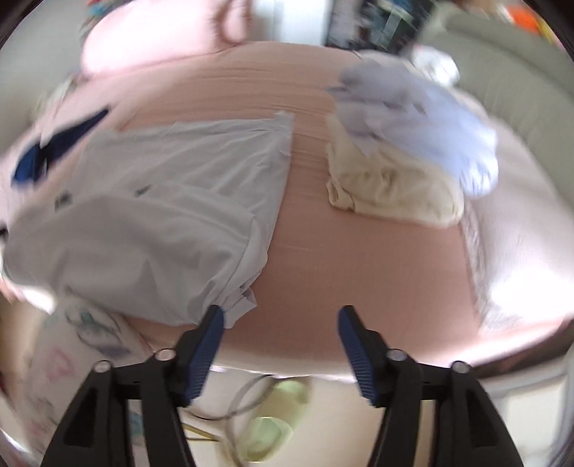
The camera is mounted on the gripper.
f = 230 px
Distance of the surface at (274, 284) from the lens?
About 18.6 cm from the camera.
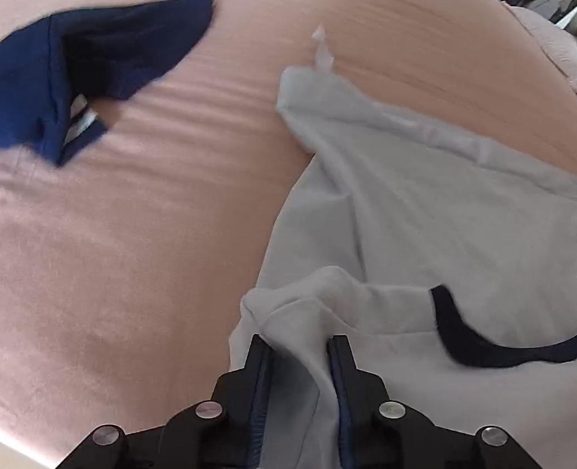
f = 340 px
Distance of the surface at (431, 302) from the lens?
About 15.9 cm from the camera.
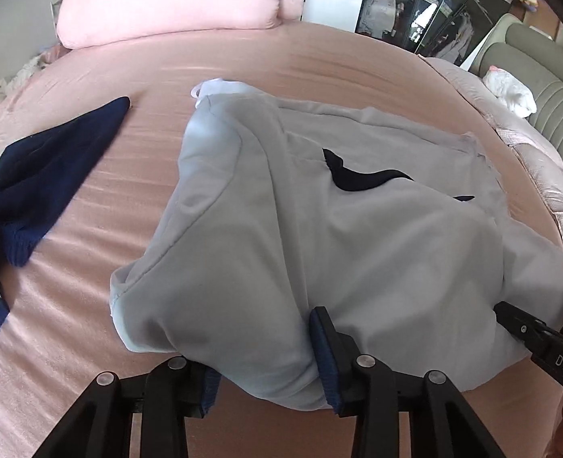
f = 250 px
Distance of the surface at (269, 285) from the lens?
About 9.5 cm from the camera.
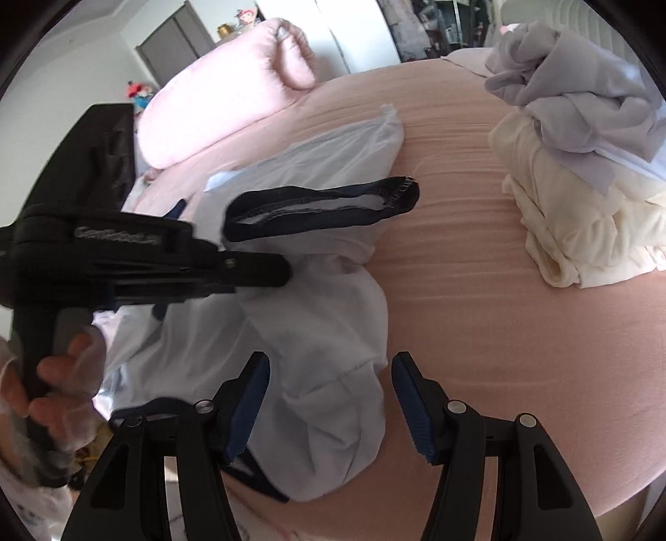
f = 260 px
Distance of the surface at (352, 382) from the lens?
About 11.1 cm from the camera.
